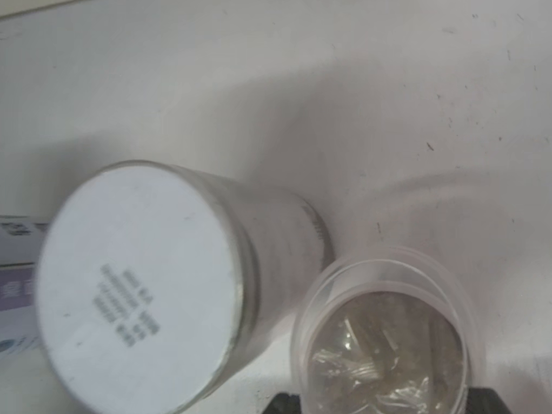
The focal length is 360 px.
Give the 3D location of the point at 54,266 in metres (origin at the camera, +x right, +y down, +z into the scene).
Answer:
(-0.075, 0.019, 0.150)

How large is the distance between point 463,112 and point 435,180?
3.8 centimetres

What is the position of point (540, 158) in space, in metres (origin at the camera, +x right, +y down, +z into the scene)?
(0.137, -0.024, 0.162)

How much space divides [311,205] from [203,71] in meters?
0.109

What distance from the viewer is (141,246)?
0.134 meters

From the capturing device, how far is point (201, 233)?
128 millimetres

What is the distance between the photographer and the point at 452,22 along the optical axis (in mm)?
183

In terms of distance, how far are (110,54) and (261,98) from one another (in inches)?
4.61

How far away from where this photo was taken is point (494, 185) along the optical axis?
0.563ft

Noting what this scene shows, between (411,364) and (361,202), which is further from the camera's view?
(361,202)

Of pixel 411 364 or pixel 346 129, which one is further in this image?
pixel 346 129

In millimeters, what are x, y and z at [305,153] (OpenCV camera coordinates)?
(20, -30, 216)

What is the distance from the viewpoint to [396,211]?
0.193 metres

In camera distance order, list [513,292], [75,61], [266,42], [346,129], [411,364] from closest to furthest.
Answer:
1. [411,364]
2. [513,292]
3. [346,129]
4. [266,42]
5. [75,61]

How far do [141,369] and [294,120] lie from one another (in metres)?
0.142

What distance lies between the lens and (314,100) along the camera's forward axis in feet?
0.704

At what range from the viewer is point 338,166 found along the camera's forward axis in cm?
20.7

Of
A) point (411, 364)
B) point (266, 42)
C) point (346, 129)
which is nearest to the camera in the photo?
point (411, 364)

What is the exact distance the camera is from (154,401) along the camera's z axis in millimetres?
129

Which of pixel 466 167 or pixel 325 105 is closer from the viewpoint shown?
pixel 466 167

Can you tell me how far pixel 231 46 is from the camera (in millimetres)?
238

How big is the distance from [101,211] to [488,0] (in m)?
0.206

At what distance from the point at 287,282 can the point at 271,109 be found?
11.0cm
